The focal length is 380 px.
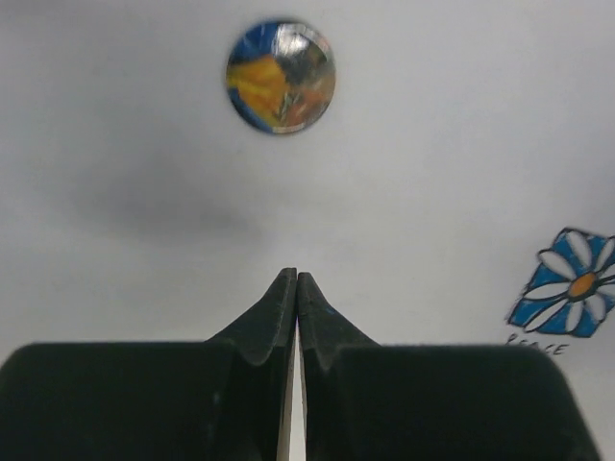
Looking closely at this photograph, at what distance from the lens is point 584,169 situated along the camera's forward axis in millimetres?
196

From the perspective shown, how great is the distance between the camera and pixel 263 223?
0.177 m

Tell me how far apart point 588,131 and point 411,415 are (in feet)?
0.718

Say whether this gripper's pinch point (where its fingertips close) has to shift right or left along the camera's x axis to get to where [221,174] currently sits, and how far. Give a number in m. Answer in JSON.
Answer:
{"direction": "left", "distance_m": 0.033}

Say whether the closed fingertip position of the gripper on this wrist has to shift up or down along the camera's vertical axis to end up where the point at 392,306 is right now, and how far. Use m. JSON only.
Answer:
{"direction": "down", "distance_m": 0.022}

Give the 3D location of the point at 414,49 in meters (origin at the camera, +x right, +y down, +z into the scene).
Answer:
(0.049, -0.078, 0.159)

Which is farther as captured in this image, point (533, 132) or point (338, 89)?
point (533, 132)

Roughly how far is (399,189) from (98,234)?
0.460ft

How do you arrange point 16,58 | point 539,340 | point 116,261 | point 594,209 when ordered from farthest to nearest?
1. point 539,340
2. point 594,209
3. point 116,261
4. point 16,58

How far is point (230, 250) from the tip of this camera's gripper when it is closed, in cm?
4.5

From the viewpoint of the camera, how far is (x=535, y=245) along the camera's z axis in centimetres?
21.0

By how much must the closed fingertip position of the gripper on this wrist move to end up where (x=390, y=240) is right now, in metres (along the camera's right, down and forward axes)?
(0.048, -0.015, 0.043)

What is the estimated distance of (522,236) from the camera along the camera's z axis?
0.206 metres

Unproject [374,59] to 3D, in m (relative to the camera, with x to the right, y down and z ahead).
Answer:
(0.031, -0.074, 0.157)

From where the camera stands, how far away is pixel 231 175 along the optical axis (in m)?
0.166

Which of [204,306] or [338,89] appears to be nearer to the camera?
[338,89]

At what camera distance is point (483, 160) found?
7.25 inches

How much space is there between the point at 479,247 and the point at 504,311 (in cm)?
5.2

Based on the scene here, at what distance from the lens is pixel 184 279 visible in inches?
7.15

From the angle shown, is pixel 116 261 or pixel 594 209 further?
pixel 594 209

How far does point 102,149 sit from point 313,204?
3.66 inches

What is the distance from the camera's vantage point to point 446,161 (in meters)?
0.181

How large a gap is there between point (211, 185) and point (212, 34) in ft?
0.198

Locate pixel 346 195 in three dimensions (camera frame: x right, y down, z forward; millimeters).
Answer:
(22, -18, 179)

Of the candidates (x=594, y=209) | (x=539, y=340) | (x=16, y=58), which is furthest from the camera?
(x=539, y=340)

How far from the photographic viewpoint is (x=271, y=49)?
0.149 metres

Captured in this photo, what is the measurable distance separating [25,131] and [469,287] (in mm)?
226
